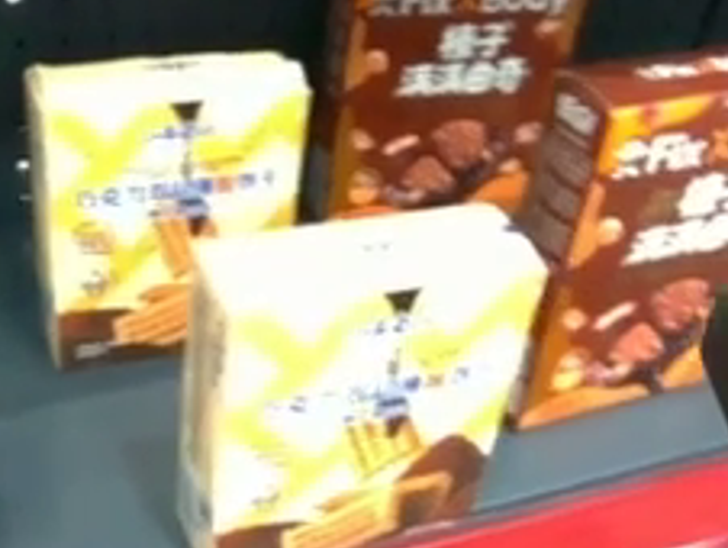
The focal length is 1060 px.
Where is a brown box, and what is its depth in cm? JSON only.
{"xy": [694, 133], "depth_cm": 44.5}
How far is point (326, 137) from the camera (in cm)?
63.9
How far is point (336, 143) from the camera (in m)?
0.630
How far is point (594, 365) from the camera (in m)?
0.538
